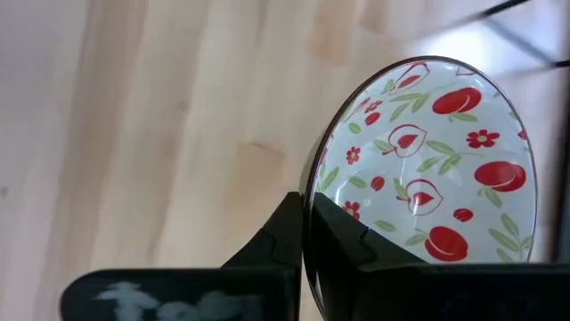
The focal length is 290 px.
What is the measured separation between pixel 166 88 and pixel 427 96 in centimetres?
17.9

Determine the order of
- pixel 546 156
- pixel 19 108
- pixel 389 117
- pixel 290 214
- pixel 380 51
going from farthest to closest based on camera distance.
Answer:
pixel 546 156 > pixel 380 51 > pixel 19 108 > pixel 389 117 > pixel 290 214

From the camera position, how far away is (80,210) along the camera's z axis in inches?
7.71

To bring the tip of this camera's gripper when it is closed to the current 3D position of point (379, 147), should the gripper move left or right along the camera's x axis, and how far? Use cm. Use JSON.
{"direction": "right", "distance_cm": 3.6}

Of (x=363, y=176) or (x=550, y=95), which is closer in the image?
(x=363, y=176)

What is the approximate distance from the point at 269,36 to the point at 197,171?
0.437 feet

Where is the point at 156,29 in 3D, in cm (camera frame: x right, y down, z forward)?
(-9.5, -9.8, 21.5)

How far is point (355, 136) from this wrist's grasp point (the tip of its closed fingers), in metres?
0.042

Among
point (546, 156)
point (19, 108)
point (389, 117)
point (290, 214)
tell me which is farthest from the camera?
point (546, 156)

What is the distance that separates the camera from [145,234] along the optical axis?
0.701 ft

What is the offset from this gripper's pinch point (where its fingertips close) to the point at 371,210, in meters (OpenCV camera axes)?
(0.033, 0.006, 0.033)

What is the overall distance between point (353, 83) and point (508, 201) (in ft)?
0.609

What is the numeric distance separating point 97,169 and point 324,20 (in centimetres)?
23.5

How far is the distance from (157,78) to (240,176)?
10.0 cm

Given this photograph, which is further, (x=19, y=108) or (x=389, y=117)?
(x=19, y=108)

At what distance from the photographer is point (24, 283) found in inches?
7.23

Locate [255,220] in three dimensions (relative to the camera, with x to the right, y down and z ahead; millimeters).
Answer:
(-24, 52, 251)

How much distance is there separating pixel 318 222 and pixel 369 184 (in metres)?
0.061

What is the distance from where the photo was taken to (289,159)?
0.865 feet

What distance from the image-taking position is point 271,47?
0.255m

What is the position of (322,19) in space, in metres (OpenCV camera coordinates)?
(0.039, -0.137, 0.278)

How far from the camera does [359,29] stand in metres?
0.297

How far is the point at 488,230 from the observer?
5.72 inches

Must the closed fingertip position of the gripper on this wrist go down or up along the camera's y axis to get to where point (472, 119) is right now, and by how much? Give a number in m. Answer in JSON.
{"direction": "up", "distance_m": 0.039}

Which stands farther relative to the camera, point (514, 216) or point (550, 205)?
point (550, 205)

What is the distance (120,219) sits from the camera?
20.6 centimetres

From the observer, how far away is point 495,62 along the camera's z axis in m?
0.401
